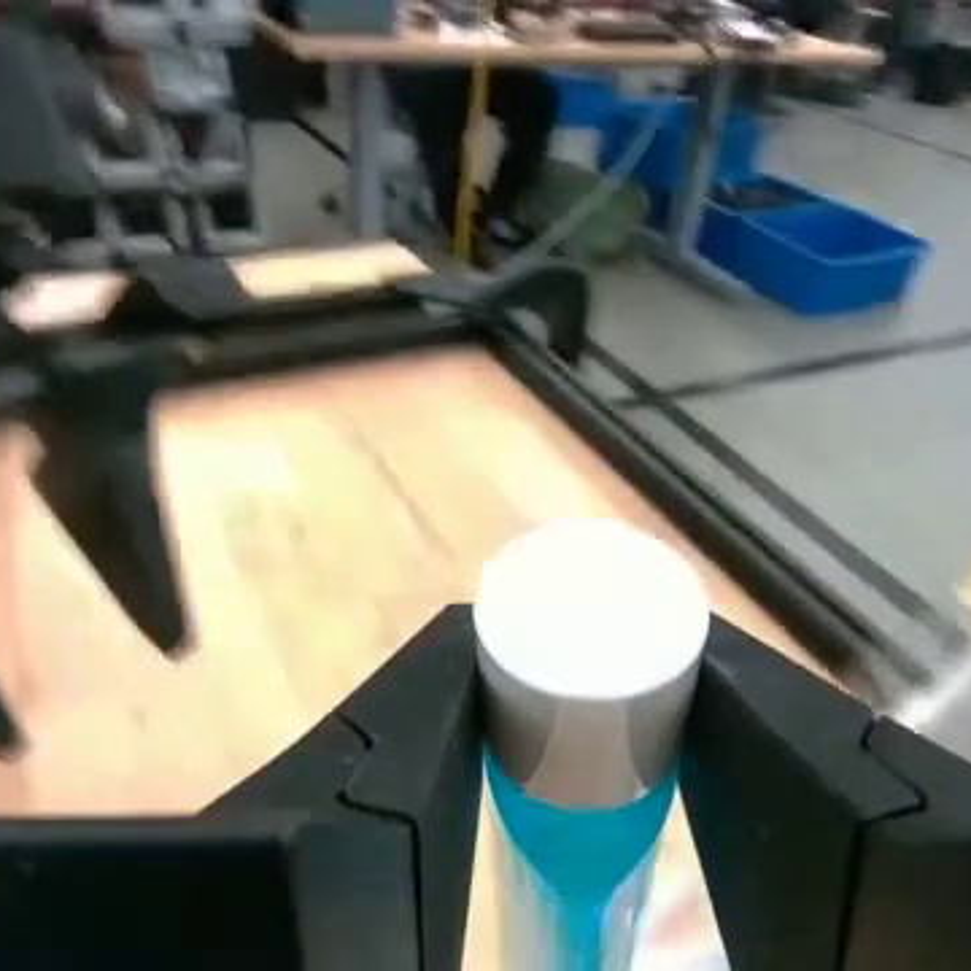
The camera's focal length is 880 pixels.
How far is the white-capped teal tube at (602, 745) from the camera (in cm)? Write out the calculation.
True size ~ 1.9 cm
Endpoints: (489, 745), (678, 745)
Size in the image = 678 - 489 = 189 px
Distance = focal length * true size / size in the image = 880 * 1.9 / 189 = 8.8 cm
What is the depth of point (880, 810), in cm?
5.9
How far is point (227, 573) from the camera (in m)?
0.387
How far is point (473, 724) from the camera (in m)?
0.082
